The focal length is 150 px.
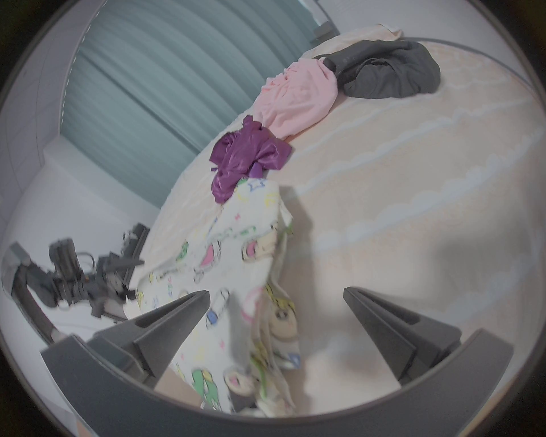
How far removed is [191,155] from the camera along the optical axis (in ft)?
5.184

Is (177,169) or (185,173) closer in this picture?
(185,173)

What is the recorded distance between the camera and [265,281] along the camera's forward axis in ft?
0.290

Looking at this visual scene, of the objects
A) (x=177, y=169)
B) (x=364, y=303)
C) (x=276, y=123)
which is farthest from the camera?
(x=177, y=169)

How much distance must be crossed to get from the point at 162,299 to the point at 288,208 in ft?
0.679

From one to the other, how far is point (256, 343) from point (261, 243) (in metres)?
0.067

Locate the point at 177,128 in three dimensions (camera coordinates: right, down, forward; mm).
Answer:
(-1047, -1001, 1297)

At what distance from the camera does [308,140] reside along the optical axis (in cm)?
22.0

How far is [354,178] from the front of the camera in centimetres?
13.2

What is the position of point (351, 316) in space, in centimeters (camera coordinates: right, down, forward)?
(5.3, 6.5, 8.0)

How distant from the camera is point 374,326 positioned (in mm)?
52

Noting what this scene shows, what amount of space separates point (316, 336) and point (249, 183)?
17.0 cm

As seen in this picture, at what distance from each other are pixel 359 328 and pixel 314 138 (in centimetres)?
24.4

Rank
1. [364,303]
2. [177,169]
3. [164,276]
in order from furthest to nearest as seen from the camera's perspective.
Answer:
[177,169] → [164,276] → [364,303]

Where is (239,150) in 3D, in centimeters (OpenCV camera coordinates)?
(-5.6, -11.8, 23.9)

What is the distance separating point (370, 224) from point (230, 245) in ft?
0.398

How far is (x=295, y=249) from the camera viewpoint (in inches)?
5.36

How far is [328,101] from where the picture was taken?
0.211 metres

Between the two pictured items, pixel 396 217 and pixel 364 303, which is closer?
pixel 364 303

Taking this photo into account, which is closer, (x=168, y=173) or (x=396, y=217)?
(x=396, y=217)

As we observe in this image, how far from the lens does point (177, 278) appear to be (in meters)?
0.155

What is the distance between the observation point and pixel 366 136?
147 millimetres

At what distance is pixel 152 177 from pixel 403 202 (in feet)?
8.528
